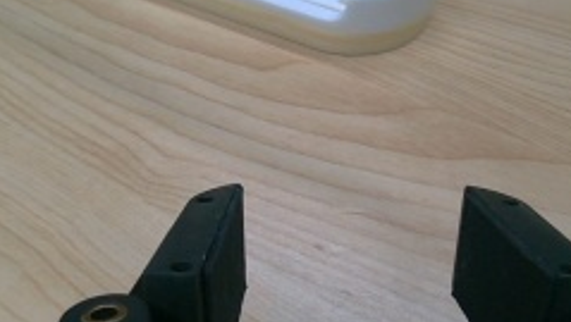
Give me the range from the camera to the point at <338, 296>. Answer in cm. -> It's about 14.0 centimeters away.
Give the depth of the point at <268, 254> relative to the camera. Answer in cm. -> Somewhere near 15.1 centimeters.
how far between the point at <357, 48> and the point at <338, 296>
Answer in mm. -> Around 106 millimeters.
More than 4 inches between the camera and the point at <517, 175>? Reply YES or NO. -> YES
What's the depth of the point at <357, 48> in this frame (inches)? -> 8.1 inches.
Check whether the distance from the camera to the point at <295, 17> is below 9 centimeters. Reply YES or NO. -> NO
